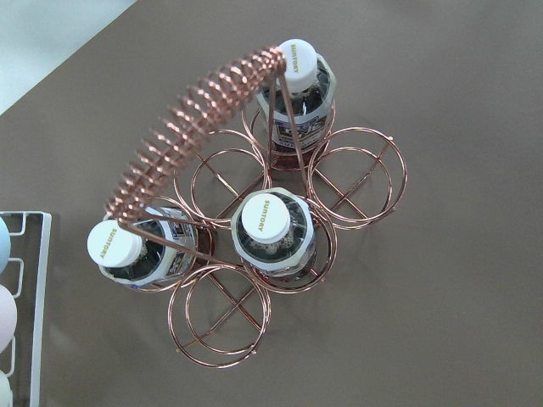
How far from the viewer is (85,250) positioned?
0.576 metres

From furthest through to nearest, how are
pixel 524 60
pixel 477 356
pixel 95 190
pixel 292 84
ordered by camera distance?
pixel 95 190 > pixel 524 60 > pixel 477 356 > pixel 292 84

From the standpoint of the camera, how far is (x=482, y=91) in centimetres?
50.7

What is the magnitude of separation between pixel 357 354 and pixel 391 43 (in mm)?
413

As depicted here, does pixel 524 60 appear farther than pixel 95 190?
No

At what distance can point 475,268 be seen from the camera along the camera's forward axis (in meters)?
0.474

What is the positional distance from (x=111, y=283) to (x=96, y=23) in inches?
20.93

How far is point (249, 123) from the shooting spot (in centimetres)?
56.2

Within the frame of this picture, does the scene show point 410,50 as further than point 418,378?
Yes

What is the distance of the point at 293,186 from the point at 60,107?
39.7cm

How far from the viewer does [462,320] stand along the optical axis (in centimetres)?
46.7

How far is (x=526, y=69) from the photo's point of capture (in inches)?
19.74

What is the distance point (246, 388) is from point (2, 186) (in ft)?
1.607

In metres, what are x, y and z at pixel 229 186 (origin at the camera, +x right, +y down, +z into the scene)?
(-0.059, -0.026, 0.549)

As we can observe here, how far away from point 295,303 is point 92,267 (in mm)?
297

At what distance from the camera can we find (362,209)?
1.678 ft

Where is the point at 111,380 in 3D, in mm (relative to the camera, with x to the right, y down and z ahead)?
(-216, 236, 531)

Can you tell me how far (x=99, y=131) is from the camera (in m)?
0.604

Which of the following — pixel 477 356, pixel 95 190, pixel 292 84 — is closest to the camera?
pixel 292 84

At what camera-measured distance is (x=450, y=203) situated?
0.492 meters

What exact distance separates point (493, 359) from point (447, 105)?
31.5 centimetres

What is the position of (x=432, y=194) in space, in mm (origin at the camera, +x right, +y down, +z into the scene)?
(202, -14, 498)

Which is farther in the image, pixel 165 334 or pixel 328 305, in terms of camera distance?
pixel 165 334
